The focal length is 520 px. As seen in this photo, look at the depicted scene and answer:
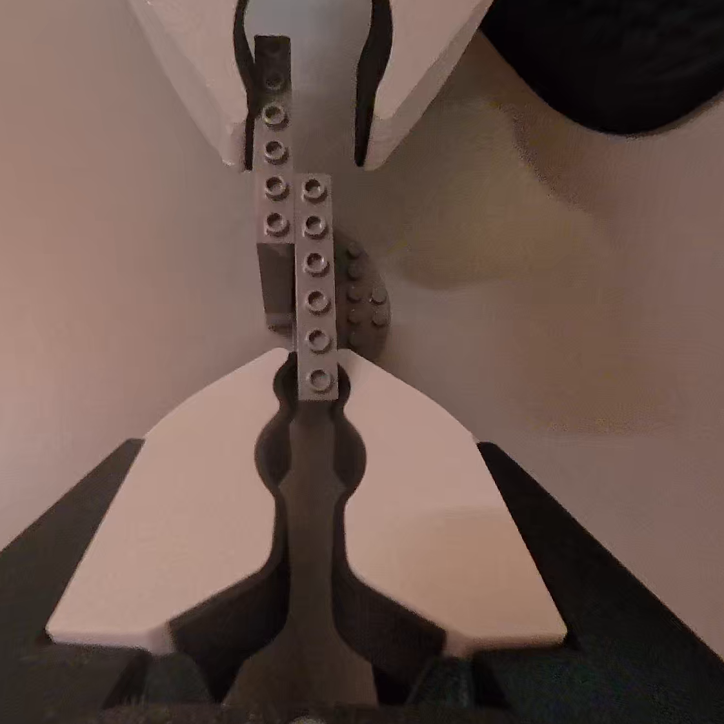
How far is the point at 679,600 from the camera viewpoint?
0.18 meters

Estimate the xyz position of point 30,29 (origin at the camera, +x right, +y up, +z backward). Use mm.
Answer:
(-115, 114, -177)

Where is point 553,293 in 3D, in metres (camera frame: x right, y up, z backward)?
(0.069, 0.024, -0.200)

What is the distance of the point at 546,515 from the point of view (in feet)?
0.27

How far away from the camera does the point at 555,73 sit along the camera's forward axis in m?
0.22

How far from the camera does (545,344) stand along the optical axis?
0.19 meters

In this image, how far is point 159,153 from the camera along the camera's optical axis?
176mm

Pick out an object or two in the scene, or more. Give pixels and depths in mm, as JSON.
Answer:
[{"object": "round grey studded plate", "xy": [368, 303], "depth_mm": 176}]

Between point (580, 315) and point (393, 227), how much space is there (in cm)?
7.6

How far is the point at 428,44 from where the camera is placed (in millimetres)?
108

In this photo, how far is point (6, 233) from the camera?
155 millimetres

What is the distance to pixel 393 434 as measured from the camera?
0.319 ft
